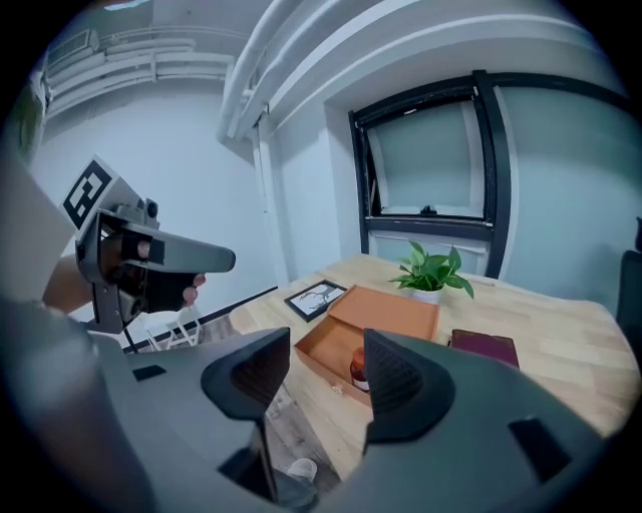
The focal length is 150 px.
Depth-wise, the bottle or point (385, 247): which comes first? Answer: bottle
